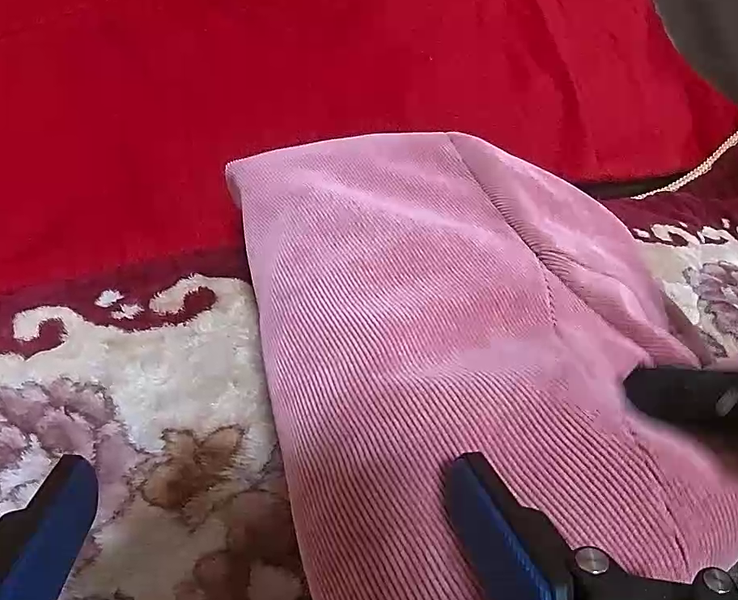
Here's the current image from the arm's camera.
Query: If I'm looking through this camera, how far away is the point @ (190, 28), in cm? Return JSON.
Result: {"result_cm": 36.1}
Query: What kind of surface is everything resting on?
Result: A soft, floral-patterned fabric
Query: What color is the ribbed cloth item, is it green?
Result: Pink
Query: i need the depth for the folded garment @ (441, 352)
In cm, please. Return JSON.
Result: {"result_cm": 15.5}
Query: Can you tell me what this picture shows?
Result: Gripper jaws are around a pink ribbed cloth item lying on a floral-patterned fabric, with plain red fabric behind it.
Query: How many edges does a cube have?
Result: Twelve edges
